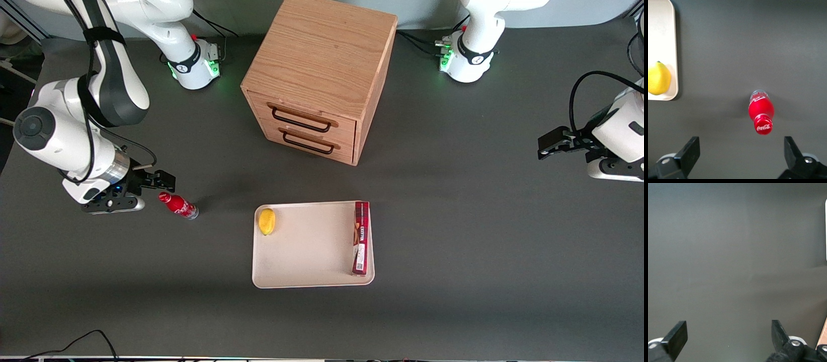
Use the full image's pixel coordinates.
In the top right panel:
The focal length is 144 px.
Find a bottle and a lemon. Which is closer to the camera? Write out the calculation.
Bottle: at (761, 110), depth: about 24.6 cm
Lemon: at (657, 78), depth: about 34.3 cm
Depths: 24.6 < 34.3
Closer to the camera: bottle
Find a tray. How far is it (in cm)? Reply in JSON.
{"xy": [673, 56], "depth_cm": 37.5}
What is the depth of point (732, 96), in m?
0.390
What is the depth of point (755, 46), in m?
0.367
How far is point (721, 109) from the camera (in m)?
0.396
